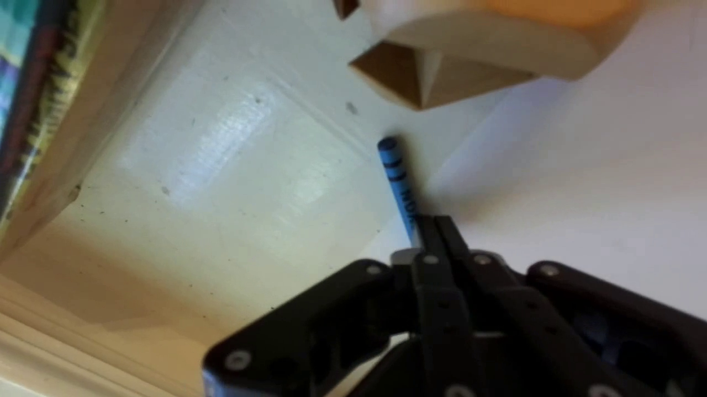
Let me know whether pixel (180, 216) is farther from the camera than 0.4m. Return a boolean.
False
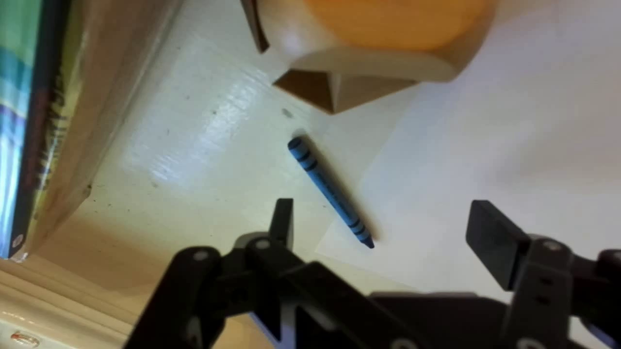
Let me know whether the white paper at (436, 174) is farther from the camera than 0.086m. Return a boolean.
True
